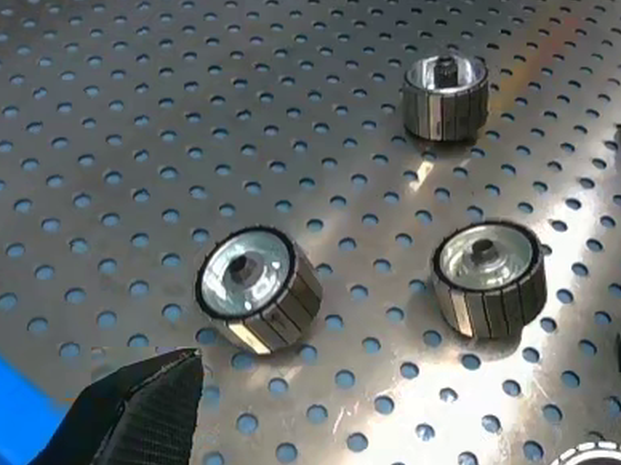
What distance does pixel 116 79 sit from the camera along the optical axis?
0.336 metres

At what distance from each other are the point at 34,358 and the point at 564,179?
23.7 centimetres

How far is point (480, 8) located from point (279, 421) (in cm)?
27.9

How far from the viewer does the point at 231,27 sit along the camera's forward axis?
367mm

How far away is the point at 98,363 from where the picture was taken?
0.230m

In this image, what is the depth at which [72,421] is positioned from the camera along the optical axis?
0.076 m

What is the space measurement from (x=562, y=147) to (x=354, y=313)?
14.5 centimetres

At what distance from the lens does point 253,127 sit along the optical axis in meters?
0.314

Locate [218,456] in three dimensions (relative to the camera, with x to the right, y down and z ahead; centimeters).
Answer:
(-3.0, 7.4, 20.8)

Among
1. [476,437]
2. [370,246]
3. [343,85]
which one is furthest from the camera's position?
[343,85]

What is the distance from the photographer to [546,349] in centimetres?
23.6

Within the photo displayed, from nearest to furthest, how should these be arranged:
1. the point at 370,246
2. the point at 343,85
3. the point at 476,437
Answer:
the point at 476,437
the point at 370,246
the point at 343,85

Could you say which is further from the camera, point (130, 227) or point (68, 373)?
point (130, 227)

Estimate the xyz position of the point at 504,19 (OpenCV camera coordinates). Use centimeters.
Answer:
(11.4, -12.4, 37.0)

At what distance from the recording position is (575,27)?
0.364 meters

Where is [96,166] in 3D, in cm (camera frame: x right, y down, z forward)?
(-9.6, -2.9, 29.5)

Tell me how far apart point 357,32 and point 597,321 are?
20.8 cm

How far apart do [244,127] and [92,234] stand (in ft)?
0.296

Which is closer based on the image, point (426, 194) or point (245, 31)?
point (426, 194)

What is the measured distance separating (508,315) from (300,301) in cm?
7.5

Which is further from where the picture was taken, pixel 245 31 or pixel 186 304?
pixel 245 31

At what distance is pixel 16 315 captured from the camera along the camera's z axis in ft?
0.793

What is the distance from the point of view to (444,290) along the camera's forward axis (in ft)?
0.741
